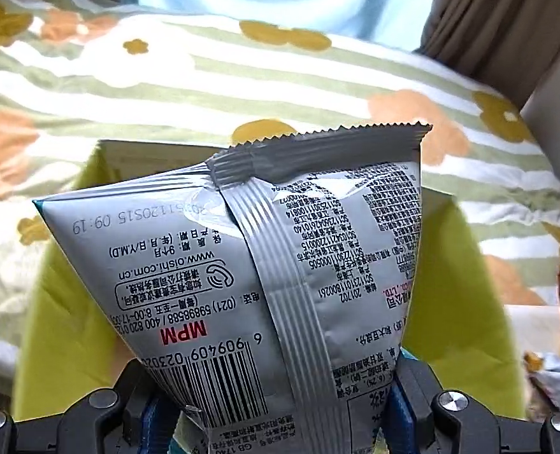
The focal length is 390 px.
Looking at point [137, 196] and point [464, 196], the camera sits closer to point [137, 196].
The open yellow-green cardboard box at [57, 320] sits 8.1 inches from the camera.
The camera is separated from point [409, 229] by 3.8 inches.
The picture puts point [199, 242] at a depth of 3.3 inches.
